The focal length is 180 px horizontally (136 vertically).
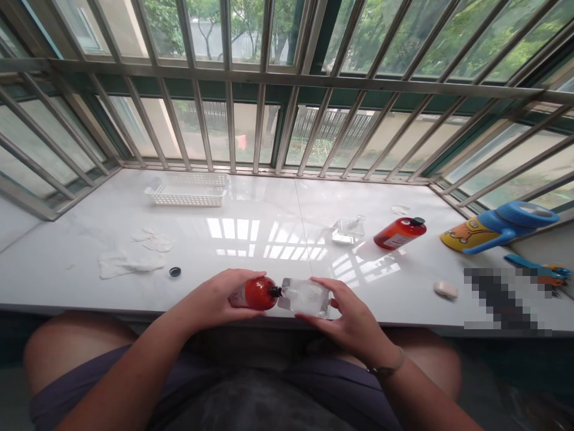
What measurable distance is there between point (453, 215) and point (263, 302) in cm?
88.0

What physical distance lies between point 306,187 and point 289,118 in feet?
1.17

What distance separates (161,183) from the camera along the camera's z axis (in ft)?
2.01

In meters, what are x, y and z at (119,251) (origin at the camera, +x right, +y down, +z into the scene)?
(-0.452, 0.128, 0.431)

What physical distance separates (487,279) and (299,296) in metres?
0.53

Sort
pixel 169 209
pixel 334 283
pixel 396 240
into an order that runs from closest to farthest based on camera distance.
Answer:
pixel 334 283 < pixel 396 240 < pixel 169 209

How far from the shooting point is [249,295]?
321 mm

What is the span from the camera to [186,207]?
0.60m

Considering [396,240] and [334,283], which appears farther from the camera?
[396,240]

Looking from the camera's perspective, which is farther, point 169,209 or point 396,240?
point 169,209

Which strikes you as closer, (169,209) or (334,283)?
(334,283)

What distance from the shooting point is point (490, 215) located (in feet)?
1.90

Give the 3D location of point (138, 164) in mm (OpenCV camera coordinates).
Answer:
(-663, -299, 716)

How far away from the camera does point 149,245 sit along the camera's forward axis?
0.46m

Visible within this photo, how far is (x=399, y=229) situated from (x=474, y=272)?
25.4 centimetres

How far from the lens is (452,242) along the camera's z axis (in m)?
0.65

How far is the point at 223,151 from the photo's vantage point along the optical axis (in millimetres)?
3823

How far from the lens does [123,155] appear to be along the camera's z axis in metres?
0.72

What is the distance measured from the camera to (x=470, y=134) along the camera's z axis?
780 mm

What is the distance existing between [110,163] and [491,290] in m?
1.39

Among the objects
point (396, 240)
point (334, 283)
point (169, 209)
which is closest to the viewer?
point (334, 283)

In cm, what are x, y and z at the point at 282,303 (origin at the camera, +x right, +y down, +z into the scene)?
(-1.2, 21.7, 35.1)

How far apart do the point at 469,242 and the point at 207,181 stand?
859 mm
